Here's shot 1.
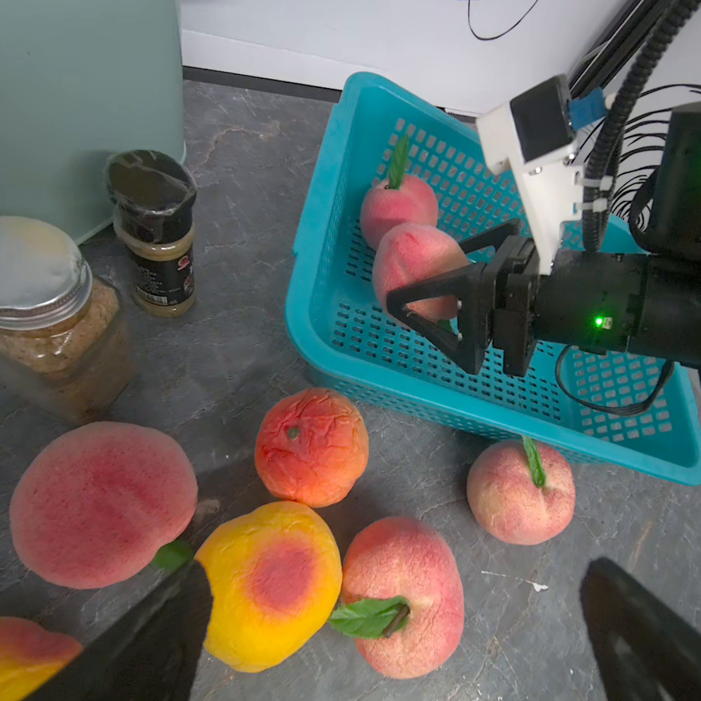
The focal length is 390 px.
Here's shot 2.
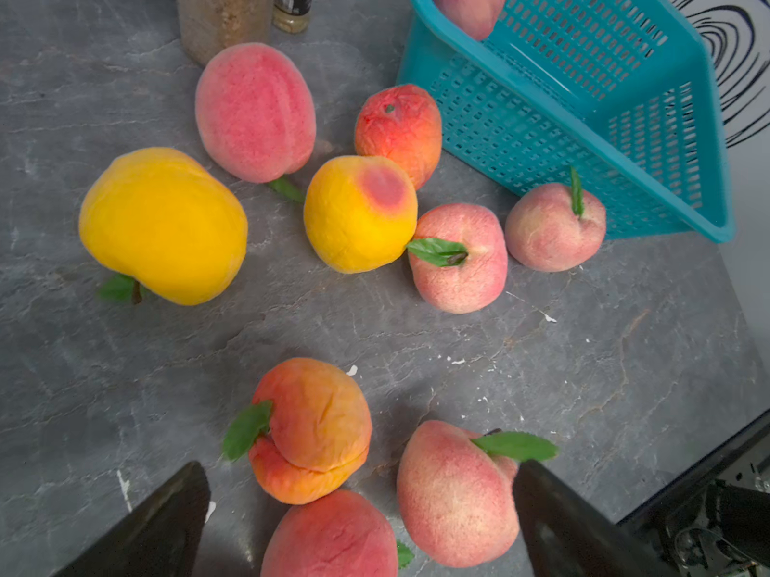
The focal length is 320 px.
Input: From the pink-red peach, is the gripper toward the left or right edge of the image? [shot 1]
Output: left
